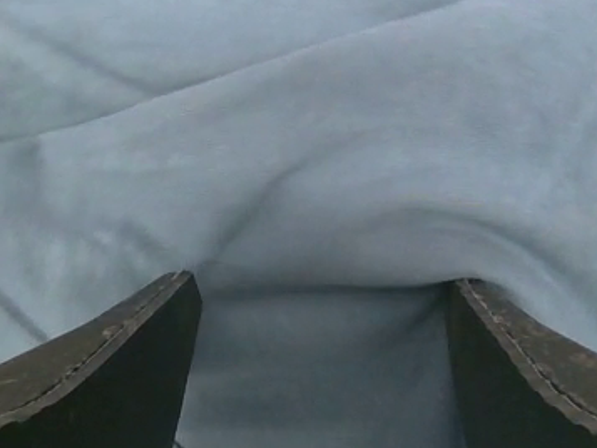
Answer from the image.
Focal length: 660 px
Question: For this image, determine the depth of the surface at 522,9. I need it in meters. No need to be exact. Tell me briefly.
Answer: 0.14 meters from the camera.

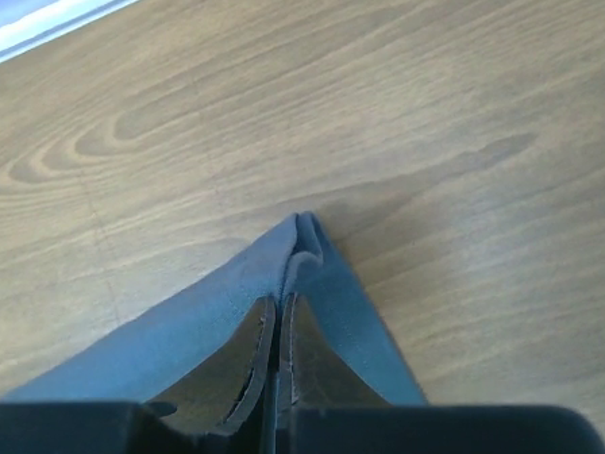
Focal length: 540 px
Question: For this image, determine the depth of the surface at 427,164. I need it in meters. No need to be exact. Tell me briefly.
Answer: 0.24 meters from the camera.

